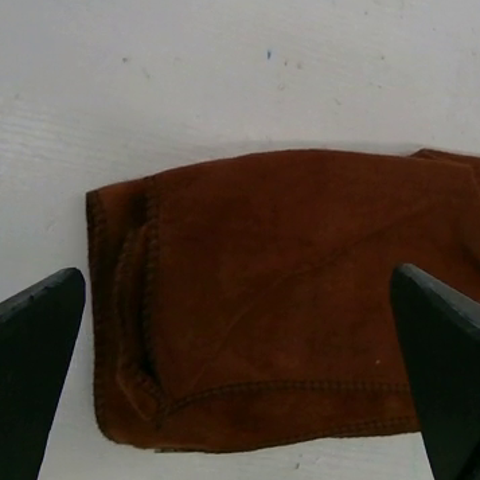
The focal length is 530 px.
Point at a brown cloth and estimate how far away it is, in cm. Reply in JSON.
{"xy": [245, 331], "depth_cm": 26.4}
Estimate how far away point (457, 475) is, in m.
0.101
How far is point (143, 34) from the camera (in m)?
0.274
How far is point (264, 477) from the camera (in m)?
0.271
